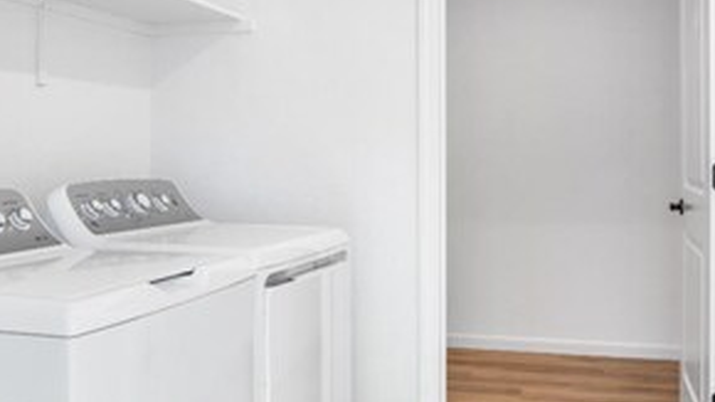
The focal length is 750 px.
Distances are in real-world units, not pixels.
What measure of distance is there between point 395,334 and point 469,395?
1195 mm

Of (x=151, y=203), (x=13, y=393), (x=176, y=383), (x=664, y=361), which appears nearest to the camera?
(x=13, y=393)

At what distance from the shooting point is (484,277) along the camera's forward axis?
4.27 meters

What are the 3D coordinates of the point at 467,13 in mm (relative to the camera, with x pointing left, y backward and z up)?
(-627, -4223, 1074)

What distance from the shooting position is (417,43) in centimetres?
237

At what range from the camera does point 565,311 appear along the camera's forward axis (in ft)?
13.6

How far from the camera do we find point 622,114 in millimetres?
4026

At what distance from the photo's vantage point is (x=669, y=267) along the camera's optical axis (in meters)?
3.99

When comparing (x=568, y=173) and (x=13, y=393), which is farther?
(x=568, y=173)

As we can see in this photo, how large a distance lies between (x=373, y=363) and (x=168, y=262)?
1.13 metres

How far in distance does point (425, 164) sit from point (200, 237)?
78 centimetres

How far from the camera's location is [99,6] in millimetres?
2290

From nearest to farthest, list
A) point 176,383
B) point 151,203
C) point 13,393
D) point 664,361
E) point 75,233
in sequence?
point 13,393
point 176,383
point 75,233
point 151,203
point 664,361

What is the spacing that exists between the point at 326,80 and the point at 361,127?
199 millimetres

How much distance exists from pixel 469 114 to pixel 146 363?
10.5ft

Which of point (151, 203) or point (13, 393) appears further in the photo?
point (151, 203)

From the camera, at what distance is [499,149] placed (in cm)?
422

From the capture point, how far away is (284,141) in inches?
100

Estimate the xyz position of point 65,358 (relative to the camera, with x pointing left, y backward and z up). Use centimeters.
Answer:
(44, -114, -24)

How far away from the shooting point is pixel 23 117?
6.83ft

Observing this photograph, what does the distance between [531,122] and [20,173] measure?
2853 mm

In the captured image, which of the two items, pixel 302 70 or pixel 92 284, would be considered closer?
pixel 92 284

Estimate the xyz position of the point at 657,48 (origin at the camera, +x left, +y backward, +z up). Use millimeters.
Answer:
(-1602, -3948, 821)
